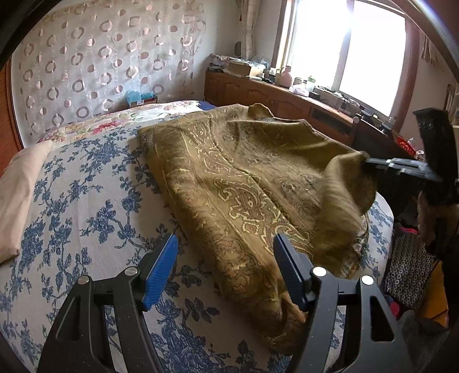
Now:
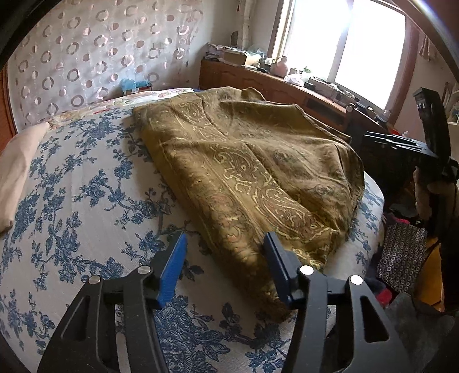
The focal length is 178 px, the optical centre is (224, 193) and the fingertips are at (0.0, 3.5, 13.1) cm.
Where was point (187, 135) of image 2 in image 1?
[191, 165]
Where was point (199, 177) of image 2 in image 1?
[204, 219]
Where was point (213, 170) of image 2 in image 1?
[218, 209]
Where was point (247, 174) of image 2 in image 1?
[254, 211]
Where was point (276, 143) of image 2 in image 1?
[284, 169]
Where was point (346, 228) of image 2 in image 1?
[357, 259]
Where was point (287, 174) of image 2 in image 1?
[295, 208]
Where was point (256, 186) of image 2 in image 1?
[264, 224]
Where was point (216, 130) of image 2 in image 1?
[221, 157]
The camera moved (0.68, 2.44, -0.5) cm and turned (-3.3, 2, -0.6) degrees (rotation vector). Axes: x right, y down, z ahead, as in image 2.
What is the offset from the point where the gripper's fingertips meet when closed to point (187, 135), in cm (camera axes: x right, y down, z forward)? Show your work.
In image 1: (191, 165)
Lens distortion: too large to triangulate
Depth ≈ 19.4 cm
Right of the camera ≈ -4.2 cm
Down from the camera ≈ -6.7 cm
Offset = (right, down, depth) − fingertips = (-4.2, -6.7, 19.4) − (0.0, 3.5, 13.1) = (-4.2, -10.2, 6.3) cm
Is that point where the fingertips would close? no
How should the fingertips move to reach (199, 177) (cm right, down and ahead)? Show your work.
In image 1: (204, 219)
Lens distortion: small
With the camera's turn undone = (204, 219) rotated by (3.3, -2, 0.6) degrees = (198, 208)
Disparity in y = 208 − 177 = 31 px
Pixels from centre = 208 − 193 = 15 px
Depth = (focal length × move down − pixels from centre × move ahead) ÷ disparity = (178 × 2.44 − 15 × (-0.5)) ÷ 31 = (434.32 − (-7.5)) ÷ 31 = 441.82 ÷ 31 = 14.3 cm
Right of the camera = (x − centre x) × depth ÷ focal length = (199 − 224) × 14.3 ÷ 178 = -2.0 cm
Down from the camera = (y − centre y) × depth ÷ focal length = (177 − 193) × 14.3 ÷ 178 = -1.3 cm
Offset = (right, down, depth) − fingertips = (-2.0, -1.3, 14.3) − (0.0, 3.5, 13.1) = (-2.0, -4.8, 1.2) cm
Is that point where the fingertips would close? no
